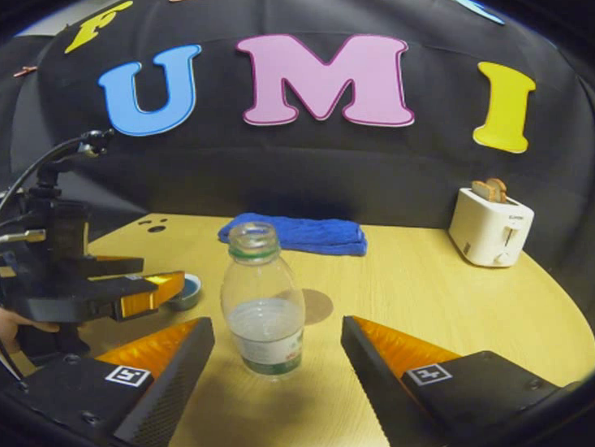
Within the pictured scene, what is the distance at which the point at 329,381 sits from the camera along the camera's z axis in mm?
239

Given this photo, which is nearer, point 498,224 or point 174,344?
point 174,344

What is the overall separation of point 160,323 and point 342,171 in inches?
20.36

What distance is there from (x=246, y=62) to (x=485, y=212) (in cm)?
61.4

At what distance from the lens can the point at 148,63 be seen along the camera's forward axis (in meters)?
0.431

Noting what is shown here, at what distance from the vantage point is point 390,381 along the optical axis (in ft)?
0.265

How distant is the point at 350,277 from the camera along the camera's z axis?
1.486 ft

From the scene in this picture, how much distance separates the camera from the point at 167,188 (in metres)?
0.678

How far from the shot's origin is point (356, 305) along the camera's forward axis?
37.2 centimetres

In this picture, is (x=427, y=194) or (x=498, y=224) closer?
(x=498, y=224)

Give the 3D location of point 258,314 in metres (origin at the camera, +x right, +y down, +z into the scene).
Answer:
(-0.027, 0.074, 0.172)

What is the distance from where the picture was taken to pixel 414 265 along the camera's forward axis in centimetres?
48.1

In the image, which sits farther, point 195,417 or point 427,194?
point 427,194

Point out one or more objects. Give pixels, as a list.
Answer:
- water bottle (263, 303)

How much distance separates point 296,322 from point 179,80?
610 millimetres

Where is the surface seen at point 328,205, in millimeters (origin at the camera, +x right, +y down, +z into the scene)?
(80, -53, 654)

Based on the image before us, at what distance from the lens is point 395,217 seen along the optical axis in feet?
2.140

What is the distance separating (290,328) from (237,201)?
0.544 meters
